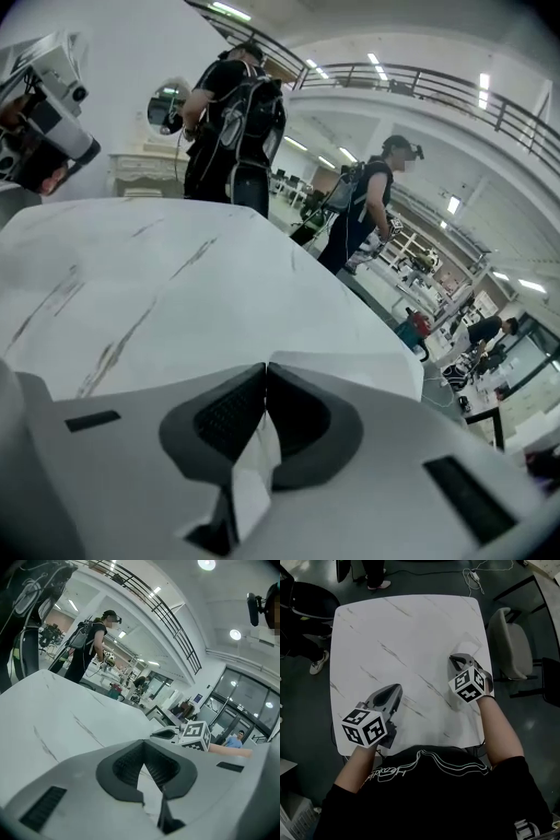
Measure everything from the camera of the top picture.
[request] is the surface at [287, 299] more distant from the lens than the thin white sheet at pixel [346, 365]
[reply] Yes
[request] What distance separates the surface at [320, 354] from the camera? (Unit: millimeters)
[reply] 201 mm
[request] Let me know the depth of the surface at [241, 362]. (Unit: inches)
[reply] 5.9 in
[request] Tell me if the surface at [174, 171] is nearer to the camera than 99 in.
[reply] Yes
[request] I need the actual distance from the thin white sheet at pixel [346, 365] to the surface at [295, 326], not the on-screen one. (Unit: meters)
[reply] 0.090 m
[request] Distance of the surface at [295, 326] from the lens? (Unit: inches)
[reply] 8.7 in
